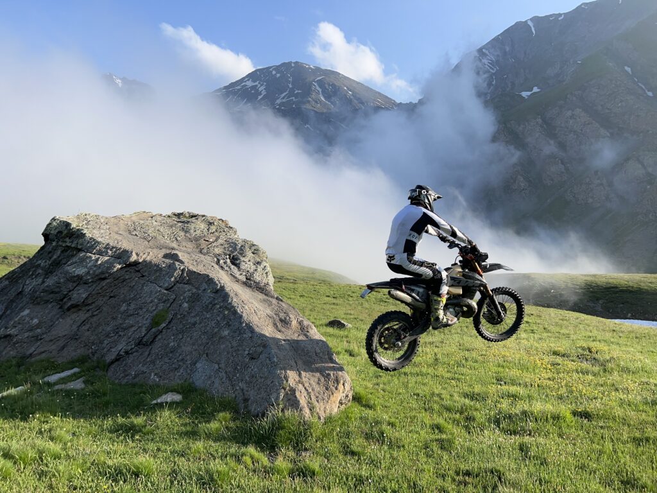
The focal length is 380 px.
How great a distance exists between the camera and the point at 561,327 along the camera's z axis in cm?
3294

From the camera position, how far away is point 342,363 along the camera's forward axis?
51.9ft

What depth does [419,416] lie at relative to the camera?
405 inches

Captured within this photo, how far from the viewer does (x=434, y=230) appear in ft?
38.3

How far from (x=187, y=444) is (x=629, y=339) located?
103ft

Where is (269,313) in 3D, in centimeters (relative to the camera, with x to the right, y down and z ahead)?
(-203, 231, 1322)

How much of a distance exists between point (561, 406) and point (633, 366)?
7.79m

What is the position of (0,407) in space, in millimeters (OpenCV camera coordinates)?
(-8935, 4384, 10445)

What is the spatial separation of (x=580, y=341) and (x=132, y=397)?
26.8m

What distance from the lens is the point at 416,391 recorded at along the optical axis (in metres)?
12.5

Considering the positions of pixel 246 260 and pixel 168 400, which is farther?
pixel 246 260

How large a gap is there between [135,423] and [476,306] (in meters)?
10.9

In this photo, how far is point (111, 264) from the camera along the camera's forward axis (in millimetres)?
15367

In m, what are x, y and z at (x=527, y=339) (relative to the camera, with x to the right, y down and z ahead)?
(12.54, 5.90, 24.19)

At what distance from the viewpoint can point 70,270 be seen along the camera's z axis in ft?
51.3

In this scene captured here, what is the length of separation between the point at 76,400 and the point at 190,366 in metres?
3.13

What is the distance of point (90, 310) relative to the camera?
15.0 m

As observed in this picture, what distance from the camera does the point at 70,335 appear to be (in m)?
14.6

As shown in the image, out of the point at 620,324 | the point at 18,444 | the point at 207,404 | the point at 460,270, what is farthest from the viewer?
the point at 620,324

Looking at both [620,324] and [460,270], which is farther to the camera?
[620,324]

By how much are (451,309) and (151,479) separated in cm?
965

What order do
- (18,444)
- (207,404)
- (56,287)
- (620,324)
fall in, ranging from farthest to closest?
(620,324) > (56,287) > (207,404) > (18,444)

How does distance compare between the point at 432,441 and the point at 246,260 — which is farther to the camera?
the point at 246,260
